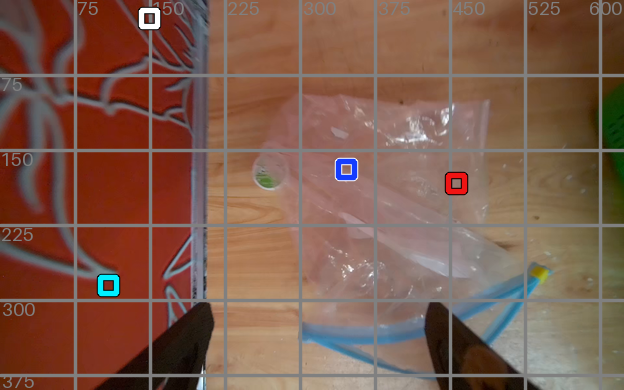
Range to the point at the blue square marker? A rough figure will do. 0.27 m.
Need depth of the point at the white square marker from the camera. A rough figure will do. 0.26 m.
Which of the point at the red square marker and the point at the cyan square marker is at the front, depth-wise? The point at the cyan square marker.
